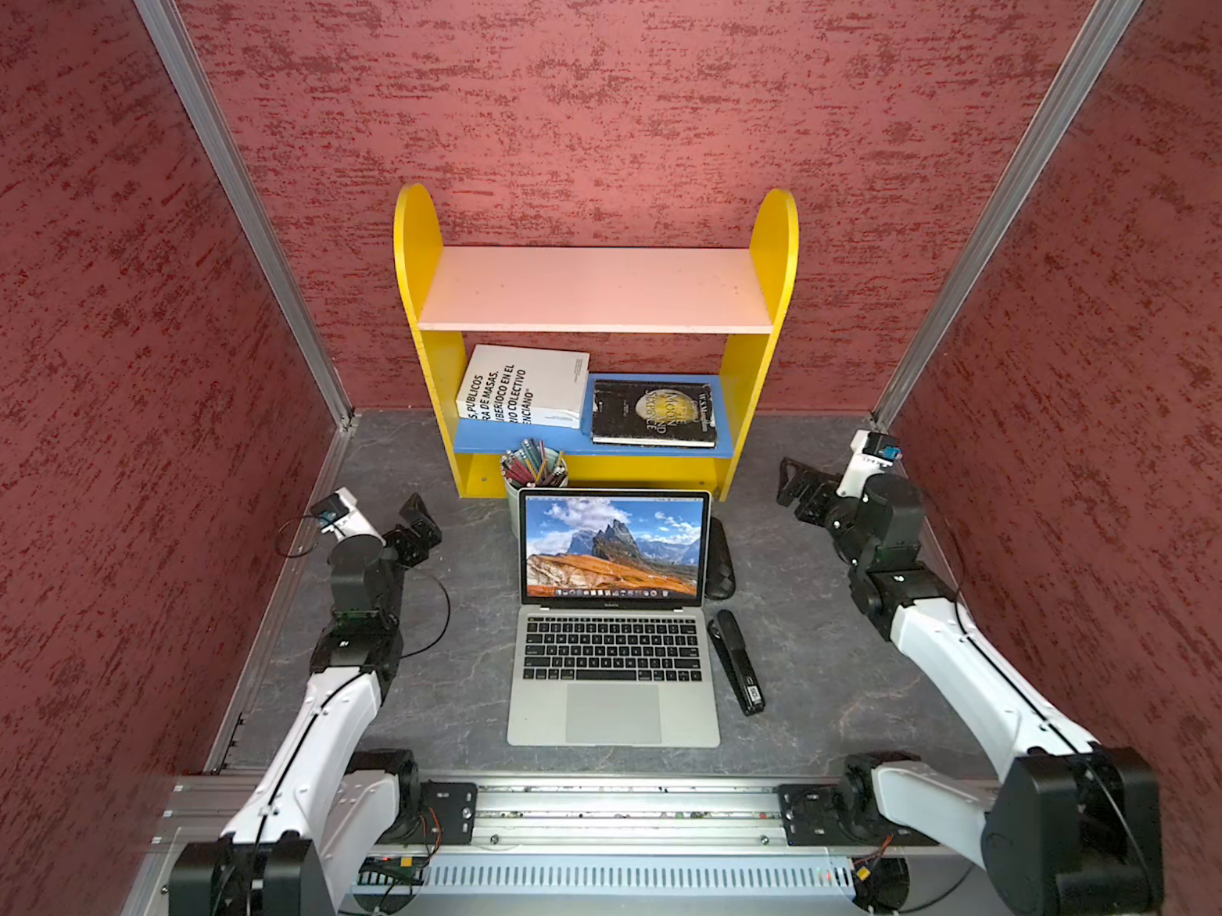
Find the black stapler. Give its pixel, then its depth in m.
(724, 631), 0.872 m
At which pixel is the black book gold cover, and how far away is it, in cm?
(625, 413), 101.1 cm
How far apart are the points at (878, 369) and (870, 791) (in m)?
0.836
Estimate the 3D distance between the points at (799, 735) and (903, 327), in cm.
78.3
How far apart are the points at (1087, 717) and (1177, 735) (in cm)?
12.3
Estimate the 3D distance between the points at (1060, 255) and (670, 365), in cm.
62.8
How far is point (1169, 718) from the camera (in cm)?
65.7
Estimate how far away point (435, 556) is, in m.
1.005
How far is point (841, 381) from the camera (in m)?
1.211
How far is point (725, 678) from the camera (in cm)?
87.8
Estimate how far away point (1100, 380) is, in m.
0.751
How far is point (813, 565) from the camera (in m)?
1.009
